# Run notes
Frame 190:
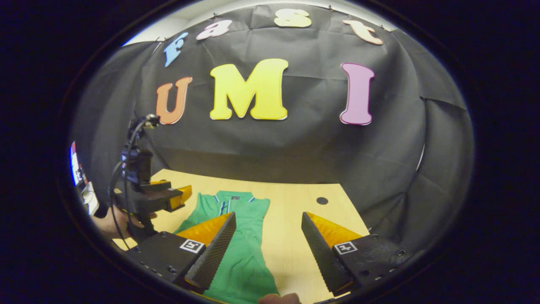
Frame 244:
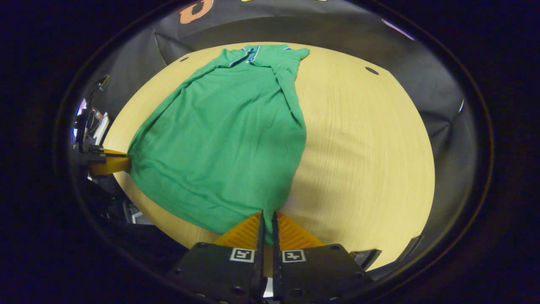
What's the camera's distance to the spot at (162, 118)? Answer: ~7.9 in
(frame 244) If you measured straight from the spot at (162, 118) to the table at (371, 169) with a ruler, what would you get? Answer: ~15.1 in
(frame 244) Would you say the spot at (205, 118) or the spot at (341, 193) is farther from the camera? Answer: The spot at (205, 118)
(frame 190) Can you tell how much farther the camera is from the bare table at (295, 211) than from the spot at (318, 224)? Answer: ~14.4 in
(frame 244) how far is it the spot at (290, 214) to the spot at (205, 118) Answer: ~7.8 in
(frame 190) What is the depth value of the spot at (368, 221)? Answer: ~21.4 in
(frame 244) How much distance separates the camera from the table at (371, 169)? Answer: ~5.8 in
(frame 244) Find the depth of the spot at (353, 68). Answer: ~10.6 in
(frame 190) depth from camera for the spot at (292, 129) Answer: ~20.5 in
